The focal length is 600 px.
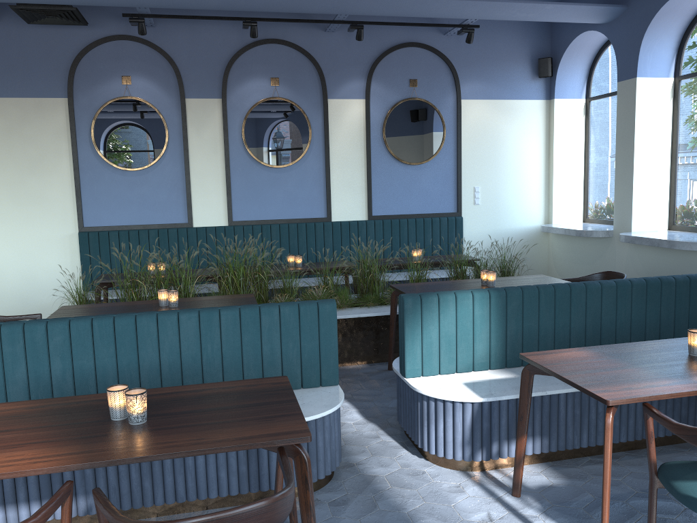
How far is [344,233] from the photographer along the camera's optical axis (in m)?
7.71

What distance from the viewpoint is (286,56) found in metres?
7.37

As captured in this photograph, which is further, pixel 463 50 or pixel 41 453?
pixel 463 50

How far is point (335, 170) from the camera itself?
7.67 m

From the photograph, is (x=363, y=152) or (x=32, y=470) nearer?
(x=32, y=470)

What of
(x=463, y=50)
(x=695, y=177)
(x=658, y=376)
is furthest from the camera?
(x=463, y=50)

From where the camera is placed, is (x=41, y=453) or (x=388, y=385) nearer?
(x=41, y=453)

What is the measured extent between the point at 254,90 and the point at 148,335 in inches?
188

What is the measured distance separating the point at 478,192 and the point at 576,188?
142 centimetres

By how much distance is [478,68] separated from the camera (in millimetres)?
7938

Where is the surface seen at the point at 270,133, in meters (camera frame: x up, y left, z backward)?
(1.58, 0.96, -7.42)

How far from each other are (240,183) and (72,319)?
4.43 meters

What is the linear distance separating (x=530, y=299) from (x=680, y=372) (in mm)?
1164

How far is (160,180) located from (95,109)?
1060mm

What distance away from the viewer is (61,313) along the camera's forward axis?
4309mm

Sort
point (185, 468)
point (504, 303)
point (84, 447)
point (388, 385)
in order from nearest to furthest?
point (84, 447) < point (185, 468) < point (504, 303) < point (388, 385)

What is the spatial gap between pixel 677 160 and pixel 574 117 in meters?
1.82

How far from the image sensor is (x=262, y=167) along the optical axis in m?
7.46

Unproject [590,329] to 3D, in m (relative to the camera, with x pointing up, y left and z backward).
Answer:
(-0.43, -1.54, -3.85)

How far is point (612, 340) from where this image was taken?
389 centimetres

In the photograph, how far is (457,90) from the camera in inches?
310

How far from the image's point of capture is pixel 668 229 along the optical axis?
685 cm

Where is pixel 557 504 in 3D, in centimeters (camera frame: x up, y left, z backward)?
(-121, -104, -301)
